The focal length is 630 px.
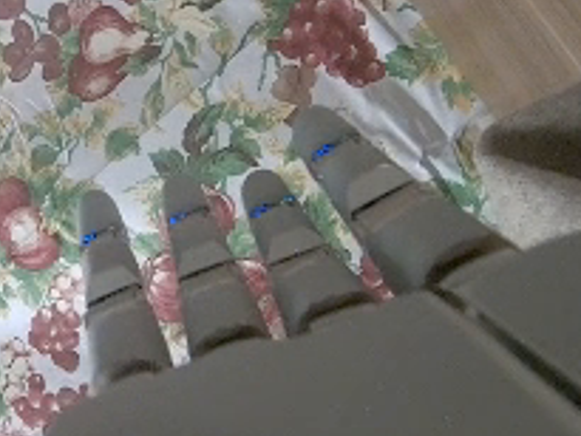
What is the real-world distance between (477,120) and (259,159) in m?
0.163

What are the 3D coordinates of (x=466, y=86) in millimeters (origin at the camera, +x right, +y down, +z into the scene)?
(125, -95, 567)

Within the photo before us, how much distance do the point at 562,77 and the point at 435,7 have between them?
0.423 ft

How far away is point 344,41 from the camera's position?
1.848 ft

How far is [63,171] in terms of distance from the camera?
0.556 metres

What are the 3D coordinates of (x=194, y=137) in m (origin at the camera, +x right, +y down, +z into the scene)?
(-0.084, -0.065, 0.559)

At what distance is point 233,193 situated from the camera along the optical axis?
0.556 meters

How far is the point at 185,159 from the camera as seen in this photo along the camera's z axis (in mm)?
558

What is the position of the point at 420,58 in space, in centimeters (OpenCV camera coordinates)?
(9.4, -11.8, 56.4)

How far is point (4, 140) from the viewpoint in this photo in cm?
55.2

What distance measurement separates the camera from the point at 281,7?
0.565 metres

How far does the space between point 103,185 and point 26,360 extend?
17.5cm

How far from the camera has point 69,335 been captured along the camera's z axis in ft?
1.860

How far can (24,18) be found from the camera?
0.555 metres

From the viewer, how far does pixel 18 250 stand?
556 mm
